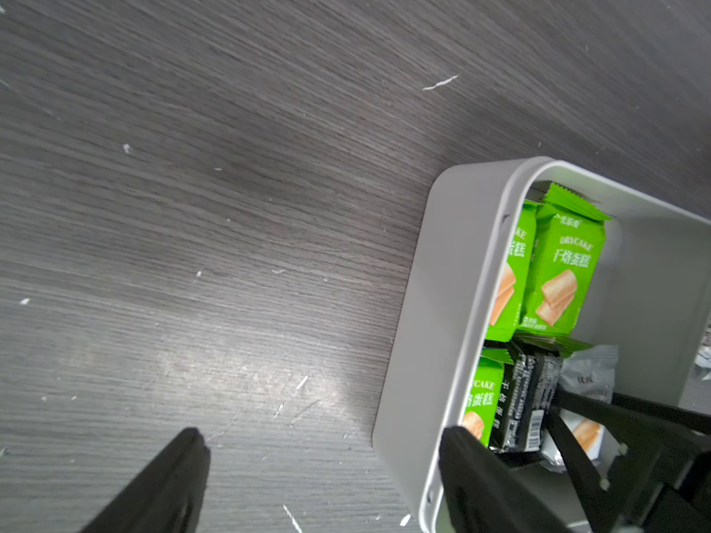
Give me the in-plane correction for aiming the gripper at the cookies at column 563, row 274.
A: 14.6 cm to the left, 0.2 cm up
B: 14.6 cm to the right, 0.2 cm up
B

Along the viewing direction, how far away is the cookies at column 563, row 274?
A: 26.7 cm
B: 18.5 cm
B

